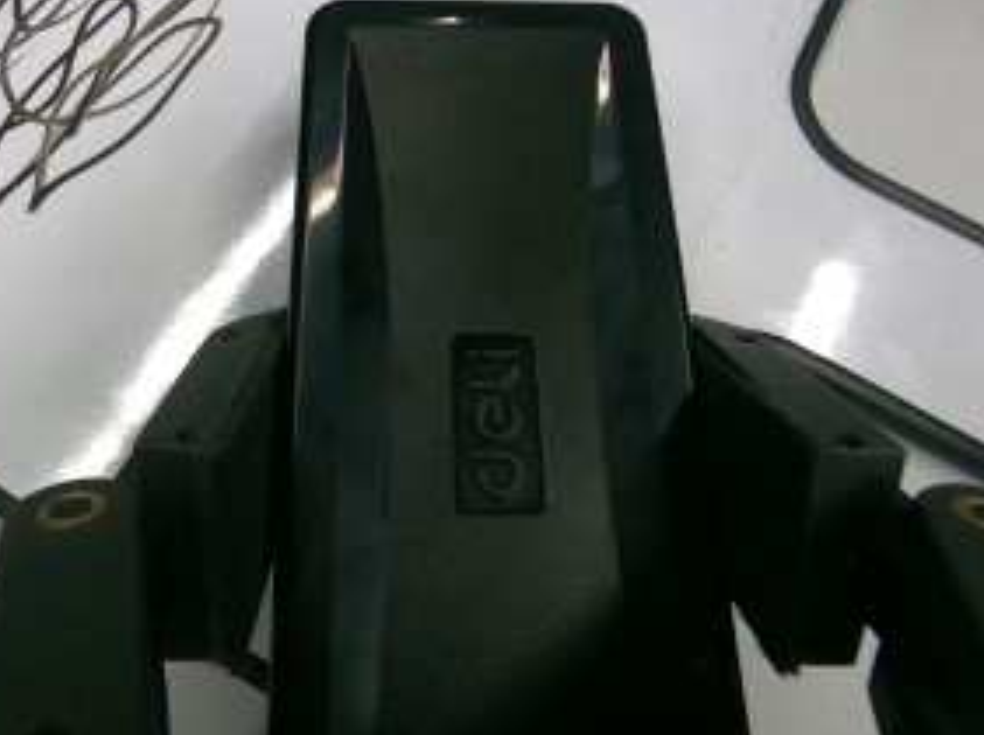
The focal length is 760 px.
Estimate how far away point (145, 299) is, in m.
0.122
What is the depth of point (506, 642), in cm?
6.9
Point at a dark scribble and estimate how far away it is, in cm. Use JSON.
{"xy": [89, 40], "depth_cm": 14.0}
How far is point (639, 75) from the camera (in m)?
0.093
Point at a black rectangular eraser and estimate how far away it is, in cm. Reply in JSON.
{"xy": [502, 603], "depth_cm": 7.0}
